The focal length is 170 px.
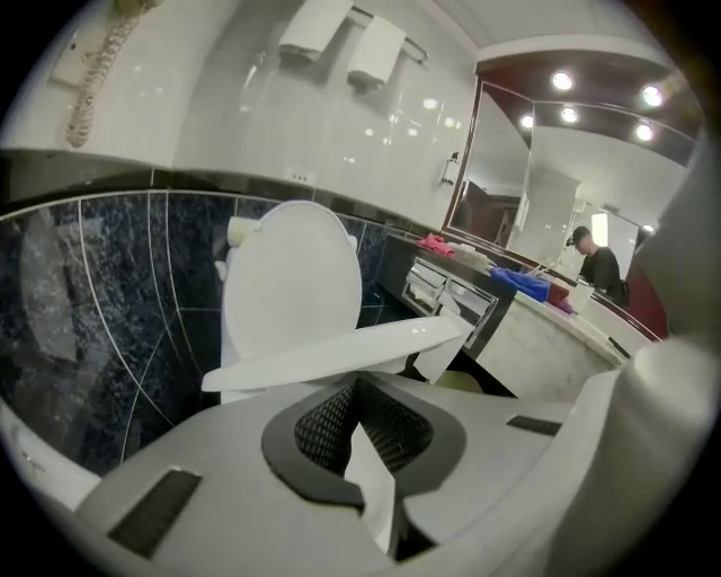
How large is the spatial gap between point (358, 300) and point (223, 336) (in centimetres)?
43.5

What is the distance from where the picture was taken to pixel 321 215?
387mm

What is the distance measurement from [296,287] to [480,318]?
0.484 meters

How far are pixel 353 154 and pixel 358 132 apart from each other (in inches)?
3.41

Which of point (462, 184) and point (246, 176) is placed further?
point (462, 184)

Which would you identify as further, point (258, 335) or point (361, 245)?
point (361, 245)

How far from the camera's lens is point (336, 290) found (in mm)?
452

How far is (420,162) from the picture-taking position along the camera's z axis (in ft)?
2.045

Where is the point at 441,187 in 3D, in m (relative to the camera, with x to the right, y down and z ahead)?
(0.412, -0.497, 0.732)

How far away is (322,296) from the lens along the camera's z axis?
17.24 inches

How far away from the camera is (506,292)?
13.48 inches

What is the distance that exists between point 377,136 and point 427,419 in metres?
0.752

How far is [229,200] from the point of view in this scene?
1.330ft

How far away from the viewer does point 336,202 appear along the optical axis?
22.07 inches

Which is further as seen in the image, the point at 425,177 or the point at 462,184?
the point at 462,184

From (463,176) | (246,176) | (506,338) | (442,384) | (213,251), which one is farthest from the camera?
(463,176)

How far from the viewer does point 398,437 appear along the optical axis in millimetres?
67

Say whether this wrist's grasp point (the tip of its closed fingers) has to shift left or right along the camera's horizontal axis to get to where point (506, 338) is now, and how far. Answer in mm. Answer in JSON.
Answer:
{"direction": "right", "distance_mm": 362}

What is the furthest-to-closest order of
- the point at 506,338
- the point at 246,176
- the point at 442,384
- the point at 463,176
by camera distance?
the point at 463,176
the point at 442,384
the point at 246,176
the point at 506,338

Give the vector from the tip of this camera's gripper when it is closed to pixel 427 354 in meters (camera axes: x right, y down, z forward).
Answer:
(0.218, 0.168, 0.406)

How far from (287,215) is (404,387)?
1.272 feet

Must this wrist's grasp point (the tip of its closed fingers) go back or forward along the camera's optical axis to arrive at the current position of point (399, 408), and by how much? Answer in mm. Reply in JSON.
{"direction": "back", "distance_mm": 41}

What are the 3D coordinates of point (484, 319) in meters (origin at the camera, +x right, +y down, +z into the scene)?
(0.336, 0.086, 0.388)

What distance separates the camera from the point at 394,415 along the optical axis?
71mm

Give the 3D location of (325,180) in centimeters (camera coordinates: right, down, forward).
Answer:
(-11.1, -35.5, 51.1)

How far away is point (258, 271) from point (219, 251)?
0.266 metres

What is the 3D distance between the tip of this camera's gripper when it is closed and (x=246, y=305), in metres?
0.350
